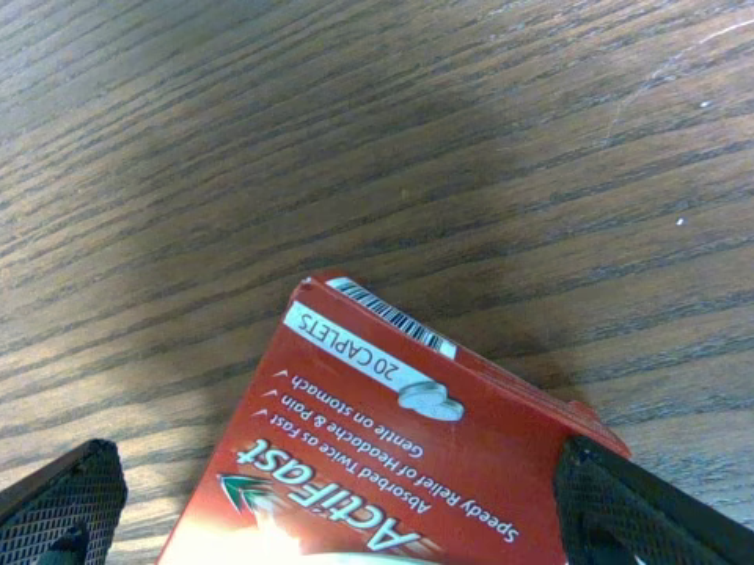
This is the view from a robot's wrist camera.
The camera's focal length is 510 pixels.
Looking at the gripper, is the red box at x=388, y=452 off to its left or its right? Right for the red box at x=388, y=452.
